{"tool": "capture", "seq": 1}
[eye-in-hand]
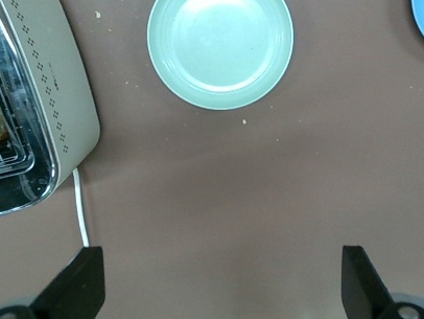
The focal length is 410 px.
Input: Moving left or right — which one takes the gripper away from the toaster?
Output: right
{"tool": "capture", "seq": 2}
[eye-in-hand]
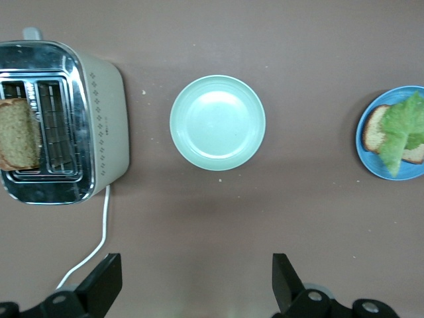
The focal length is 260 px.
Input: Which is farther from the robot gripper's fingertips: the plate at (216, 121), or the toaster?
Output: the plate
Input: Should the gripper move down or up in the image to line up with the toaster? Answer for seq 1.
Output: up
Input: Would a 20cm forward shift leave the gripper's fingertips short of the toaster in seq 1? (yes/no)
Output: yes
